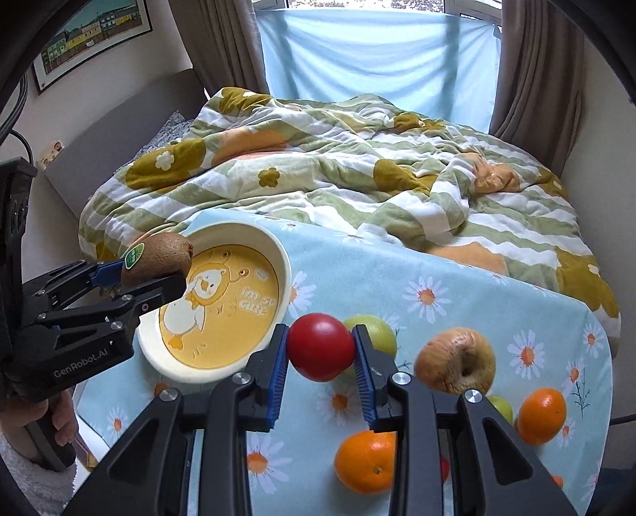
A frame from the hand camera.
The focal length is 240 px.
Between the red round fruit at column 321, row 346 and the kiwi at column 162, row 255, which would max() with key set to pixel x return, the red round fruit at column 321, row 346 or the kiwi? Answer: The red round fruit
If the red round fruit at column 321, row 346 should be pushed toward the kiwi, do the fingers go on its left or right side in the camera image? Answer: Right
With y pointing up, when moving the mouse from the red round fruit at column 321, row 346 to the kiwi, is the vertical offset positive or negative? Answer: Positive
